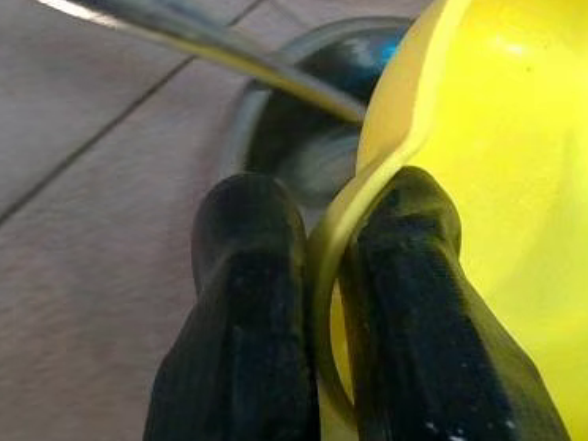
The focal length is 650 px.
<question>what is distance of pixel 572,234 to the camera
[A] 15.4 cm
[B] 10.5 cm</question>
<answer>A</answer>
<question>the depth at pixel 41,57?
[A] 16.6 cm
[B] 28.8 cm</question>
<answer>A</answer>
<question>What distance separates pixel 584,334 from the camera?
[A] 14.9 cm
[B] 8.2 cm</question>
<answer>A</answer>
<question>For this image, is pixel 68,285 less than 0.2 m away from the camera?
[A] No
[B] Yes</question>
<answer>B</answer>
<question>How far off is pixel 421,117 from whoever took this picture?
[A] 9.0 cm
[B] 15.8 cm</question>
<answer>A</answer>
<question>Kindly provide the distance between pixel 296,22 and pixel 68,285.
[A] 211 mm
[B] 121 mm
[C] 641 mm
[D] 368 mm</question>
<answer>B</answer>
